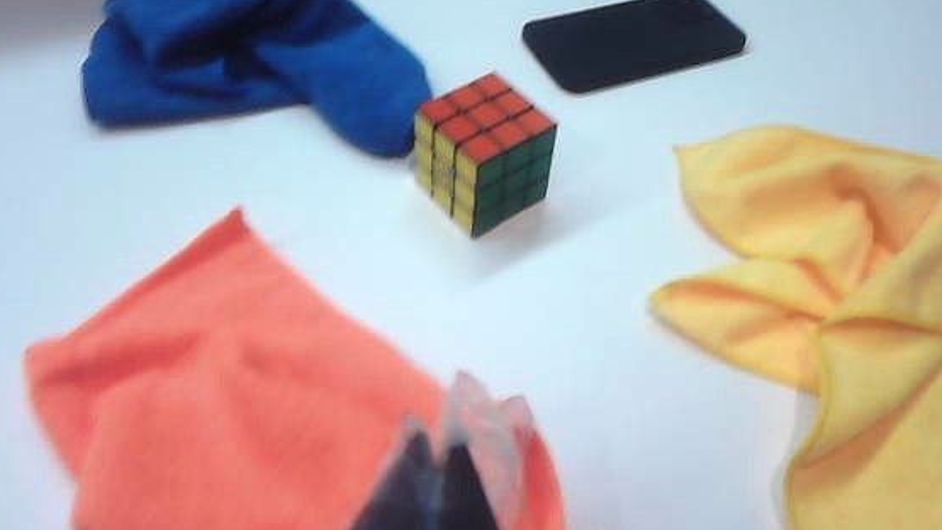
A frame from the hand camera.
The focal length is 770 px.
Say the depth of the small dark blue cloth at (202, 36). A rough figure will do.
The estimated depth of the small dark blue cloth at (202, 36) from the camera is 48 centimetres.
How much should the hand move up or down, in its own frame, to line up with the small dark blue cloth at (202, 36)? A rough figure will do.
The up/down offset of the small dark blue cloth at (202, 36) from the tool axis, in the tool frame, is 9 centimetres down.
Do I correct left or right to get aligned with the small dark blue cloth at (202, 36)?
With the gripper as reference, the small dark blue cloth at (202, 36) sits to the left.
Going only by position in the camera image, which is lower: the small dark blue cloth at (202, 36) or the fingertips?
The fingertips are lower in the camera image.
